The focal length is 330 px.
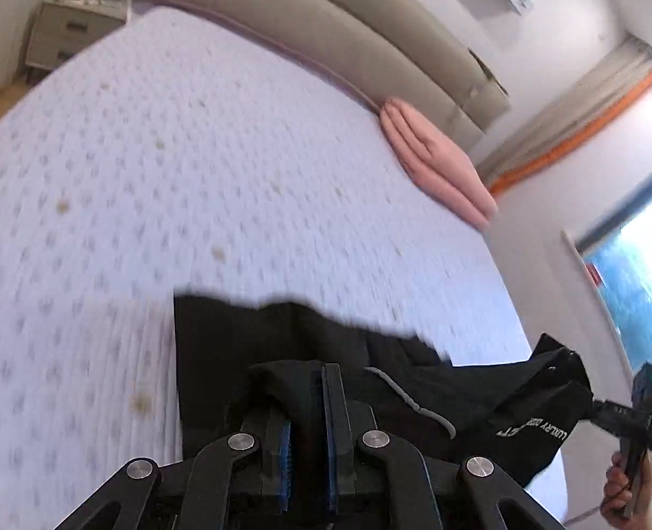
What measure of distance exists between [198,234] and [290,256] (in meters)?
0.168

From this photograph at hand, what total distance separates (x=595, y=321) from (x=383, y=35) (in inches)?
78.83

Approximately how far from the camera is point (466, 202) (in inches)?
58.88

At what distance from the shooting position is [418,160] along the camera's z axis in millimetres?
1356

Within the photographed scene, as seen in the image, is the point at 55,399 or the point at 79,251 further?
the point at 79,251

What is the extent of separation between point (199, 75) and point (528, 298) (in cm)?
219.1

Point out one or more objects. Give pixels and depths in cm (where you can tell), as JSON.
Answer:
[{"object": "nightstand", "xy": [70, 28]}, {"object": "bed", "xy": [157, 177], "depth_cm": 46.9}, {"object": "black garment", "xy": [233, 345], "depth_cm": 33.3}, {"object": "beige headboard", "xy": [319, 10], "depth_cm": 120.6}]

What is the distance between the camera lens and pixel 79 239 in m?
0.330

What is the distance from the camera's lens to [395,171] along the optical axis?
49.18 inches

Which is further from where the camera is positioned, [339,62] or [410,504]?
[339,62]

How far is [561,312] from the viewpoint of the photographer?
5.607 ft

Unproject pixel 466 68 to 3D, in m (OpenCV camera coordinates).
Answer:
(0.813, -1.140, 1.542)

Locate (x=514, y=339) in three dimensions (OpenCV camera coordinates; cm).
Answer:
(76.0, 28.8, 115.0)

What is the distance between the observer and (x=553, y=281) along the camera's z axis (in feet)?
5.940

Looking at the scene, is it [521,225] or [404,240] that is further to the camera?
[521,225]

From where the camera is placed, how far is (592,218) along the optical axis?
64.97 inches

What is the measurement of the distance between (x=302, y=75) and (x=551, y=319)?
1.993 meters

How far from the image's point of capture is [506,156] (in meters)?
2.145
